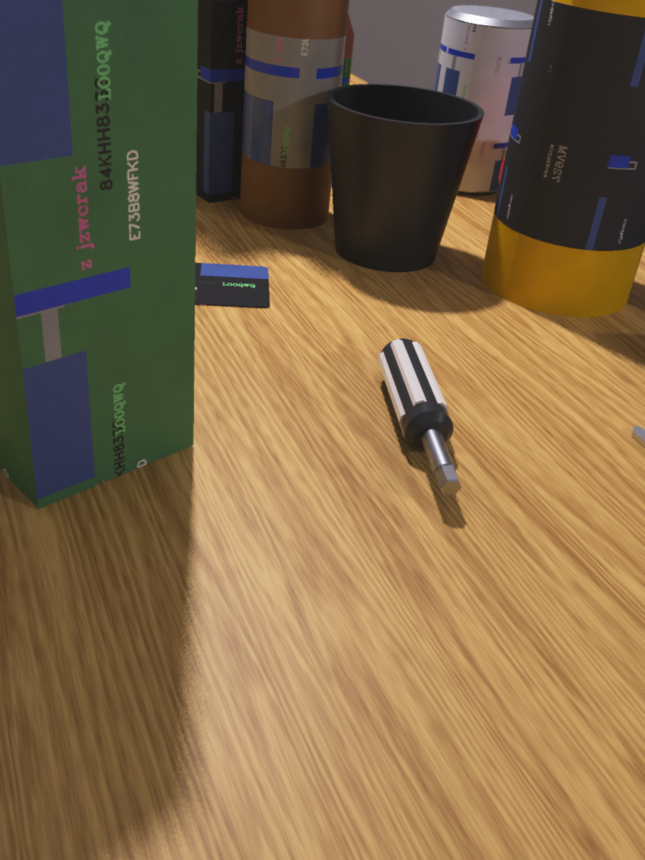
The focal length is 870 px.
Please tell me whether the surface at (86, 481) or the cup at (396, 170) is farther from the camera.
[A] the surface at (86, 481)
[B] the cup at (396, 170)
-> [B]
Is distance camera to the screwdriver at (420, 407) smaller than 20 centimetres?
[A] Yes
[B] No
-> [B]
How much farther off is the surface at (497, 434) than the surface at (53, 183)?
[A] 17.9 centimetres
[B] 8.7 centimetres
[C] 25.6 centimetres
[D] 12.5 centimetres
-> [D]
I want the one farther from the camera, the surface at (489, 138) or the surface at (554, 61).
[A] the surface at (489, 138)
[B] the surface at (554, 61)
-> [A]
